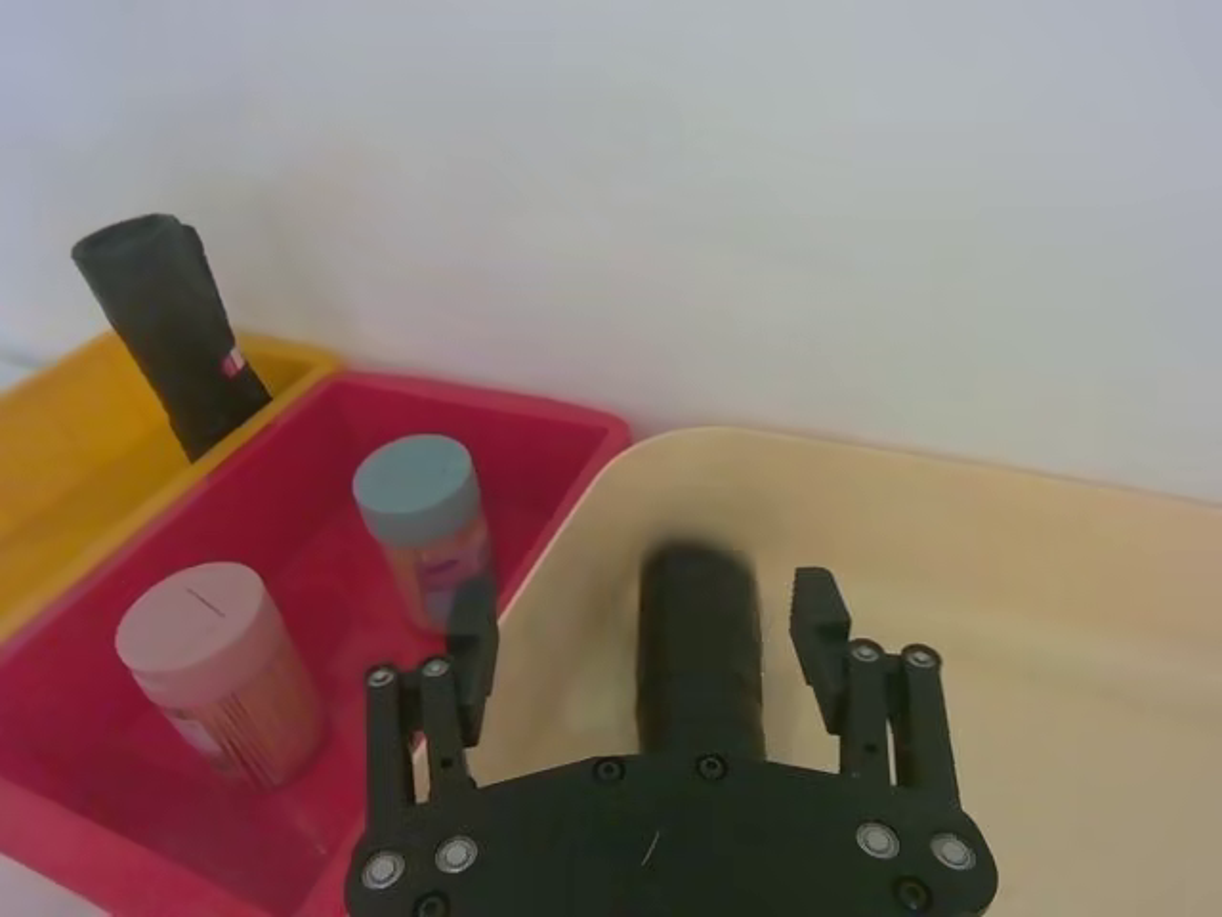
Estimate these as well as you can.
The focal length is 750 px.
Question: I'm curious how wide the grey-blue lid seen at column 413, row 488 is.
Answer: 4.7 cm

